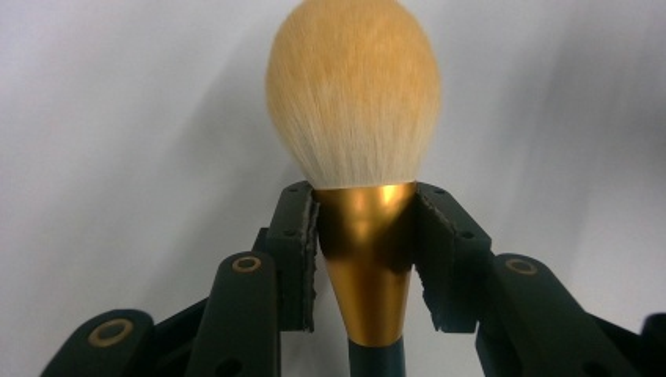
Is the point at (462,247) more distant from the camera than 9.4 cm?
nope

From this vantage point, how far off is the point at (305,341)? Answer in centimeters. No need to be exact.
Looks like 13 cm.

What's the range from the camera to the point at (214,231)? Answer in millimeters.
About 128 mm.

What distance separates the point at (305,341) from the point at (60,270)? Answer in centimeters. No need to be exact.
About 9 cm, straight-line.

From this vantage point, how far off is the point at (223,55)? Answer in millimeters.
It's about 144 mm away.

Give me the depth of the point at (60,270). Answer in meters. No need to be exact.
Its depth is about 0.11 m.

